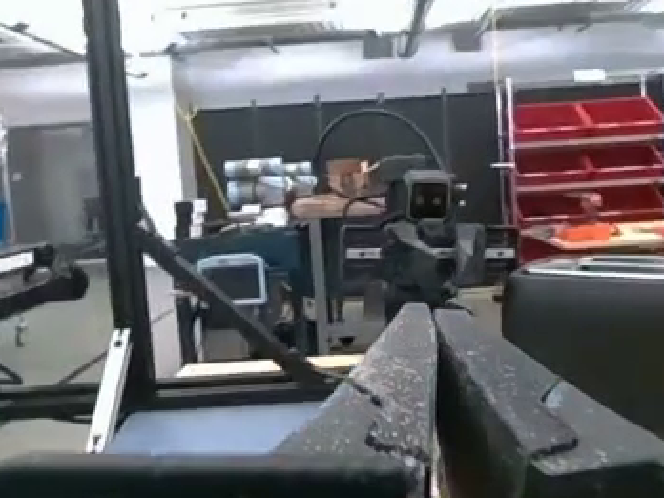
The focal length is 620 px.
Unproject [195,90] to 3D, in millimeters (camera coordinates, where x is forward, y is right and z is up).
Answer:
(4424, -967, 1134)

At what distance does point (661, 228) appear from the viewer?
296.2 centimetres

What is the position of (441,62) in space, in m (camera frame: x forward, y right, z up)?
(4.235, 0.772, 1.309)

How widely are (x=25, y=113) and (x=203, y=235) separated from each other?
226.0cm

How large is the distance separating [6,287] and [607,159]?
3.714m

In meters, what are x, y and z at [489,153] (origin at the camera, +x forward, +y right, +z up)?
(3.918, 1.020, 0.617)

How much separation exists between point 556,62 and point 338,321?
2.480 m

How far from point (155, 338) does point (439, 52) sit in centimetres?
380.8

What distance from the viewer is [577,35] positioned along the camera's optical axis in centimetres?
412.4

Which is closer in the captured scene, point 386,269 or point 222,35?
point 386,269

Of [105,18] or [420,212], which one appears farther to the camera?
[105,18]

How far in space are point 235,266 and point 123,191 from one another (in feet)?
6.739

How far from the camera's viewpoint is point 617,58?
4083mm

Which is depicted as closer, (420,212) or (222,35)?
(420,212)

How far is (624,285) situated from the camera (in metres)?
0.467

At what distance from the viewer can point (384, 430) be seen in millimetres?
63

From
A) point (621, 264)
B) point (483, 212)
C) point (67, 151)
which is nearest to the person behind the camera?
point (621, 264)

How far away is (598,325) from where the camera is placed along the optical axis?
0.478m

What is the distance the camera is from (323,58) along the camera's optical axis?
433.0 cm

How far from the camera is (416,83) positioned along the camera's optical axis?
4.257 m

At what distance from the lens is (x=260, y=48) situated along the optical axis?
4.388 metres

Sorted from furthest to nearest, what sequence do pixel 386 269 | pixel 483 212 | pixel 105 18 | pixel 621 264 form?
pixel 483 212, pixel 105 18, pixel 386 269, pixel 621 264

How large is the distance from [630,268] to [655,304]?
7.9 centimetres
